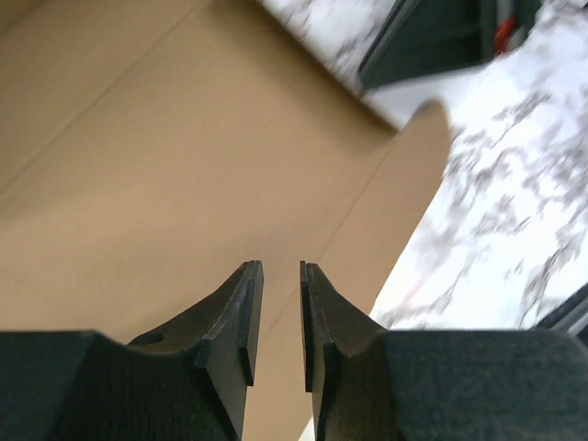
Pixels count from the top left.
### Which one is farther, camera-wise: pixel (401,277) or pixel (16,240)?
Pixel (401,277)

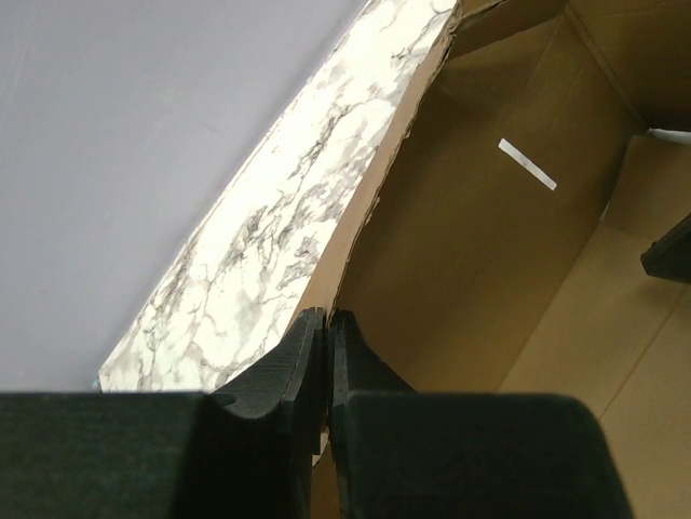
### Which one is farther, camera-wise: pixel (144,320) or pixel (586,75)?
Pixel (144,320)

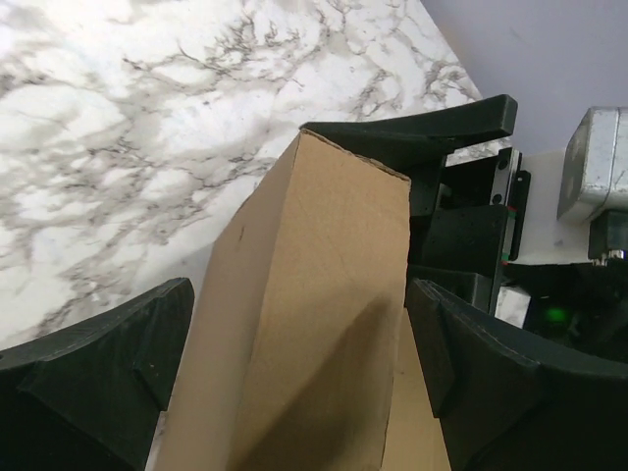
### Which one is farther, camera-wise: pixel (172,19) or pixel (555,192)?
Pixel (172,19)

